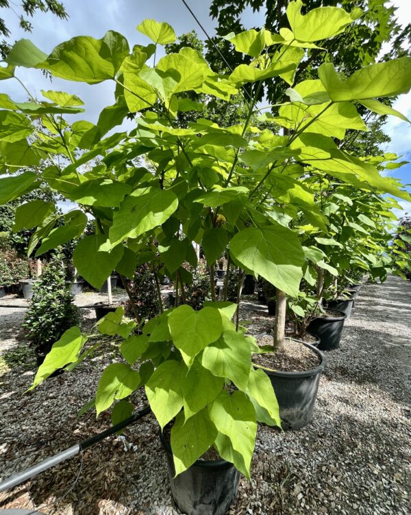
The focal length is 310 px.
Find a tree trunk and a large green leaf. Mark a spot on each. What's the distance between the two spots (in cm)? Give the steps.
Tree trunk: at (279, 322), depth ≈ 192.4 cm
Large green leaf: at (88, 58), depth ≈ 68.5 cm
Gap across the image ≈ 112.4 cm
Depth gap = 192.4 − 68.5 = 123.9 cm
Straight-line distance = √(gap across the image² + depth gap²) = √(112.4² + 123.9²) = 167.3 cm
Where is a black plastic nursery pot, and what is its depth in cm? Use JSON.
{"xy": [296, 392], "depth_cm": 174.8}
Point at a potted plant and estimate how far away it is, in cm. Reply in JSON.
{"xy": [50, 309], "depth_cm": 276.8}
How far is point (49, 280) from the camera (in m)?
2.948
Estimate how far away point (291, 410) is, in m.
1.794
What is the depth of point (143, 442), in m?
1.666
